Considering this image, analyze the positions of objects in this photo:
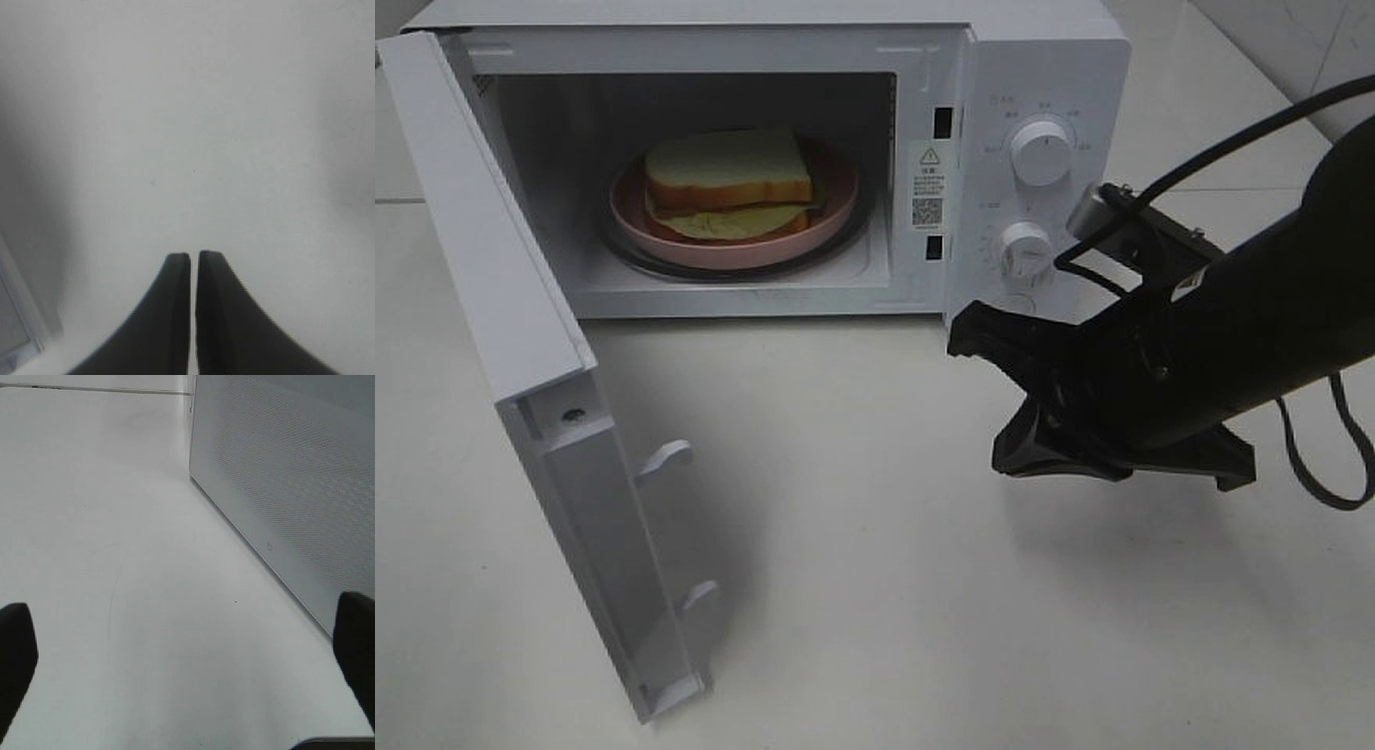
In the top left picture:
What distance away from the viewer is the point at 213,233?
0.225 meters

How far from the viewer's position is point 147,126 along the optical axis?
239 millimetres

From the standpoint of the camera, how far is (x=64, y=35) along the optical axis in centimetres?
26.2

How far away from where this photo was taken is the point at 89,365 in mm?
69

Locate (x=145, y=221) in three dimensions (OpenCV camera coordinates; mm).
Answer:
(-24, 19, 246)

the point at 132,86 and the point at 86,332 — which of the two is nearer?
the point at 132,86

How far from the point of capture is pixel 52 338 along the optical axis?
0.293 meters

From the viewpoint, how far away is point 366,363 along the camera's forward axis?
195mm

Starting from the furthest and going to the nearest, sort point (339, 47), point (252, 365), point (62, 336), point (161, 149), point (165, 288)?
point (62, 336) > point (161, 149) > point (339, 47) > point (165, 288) > point (252, 365)

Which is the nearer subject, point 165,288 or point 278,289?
point 165,288

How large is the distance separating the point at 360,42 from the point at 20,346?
272 millimetres

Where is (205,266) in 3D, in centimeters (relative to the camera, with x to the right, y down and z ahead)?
(0.4, 1.9, 10.7)

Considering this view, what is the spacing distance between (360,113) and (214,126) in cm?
6.9

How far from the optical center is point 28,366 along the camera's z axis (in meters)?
0.307

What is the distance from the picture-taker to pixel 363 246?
0.190 metres

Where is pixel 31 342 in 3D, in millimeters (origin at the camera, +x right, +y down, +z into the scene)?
(-106, 105, 301)

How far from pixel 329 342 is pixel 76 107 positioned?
0.189 meters

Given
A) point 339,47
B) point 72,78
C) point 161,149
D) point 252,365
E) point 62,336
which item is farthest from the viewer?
point 62,336

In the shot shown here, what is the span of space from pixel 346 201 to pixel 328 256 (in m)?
0.027

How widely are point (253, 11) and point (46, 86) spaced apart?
142 mm

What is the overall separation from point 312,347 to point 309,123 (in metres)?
0.105

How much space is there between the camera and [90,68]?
10.03 inches

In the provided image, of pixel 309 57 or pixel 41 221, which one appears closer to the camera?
pixel 309 57
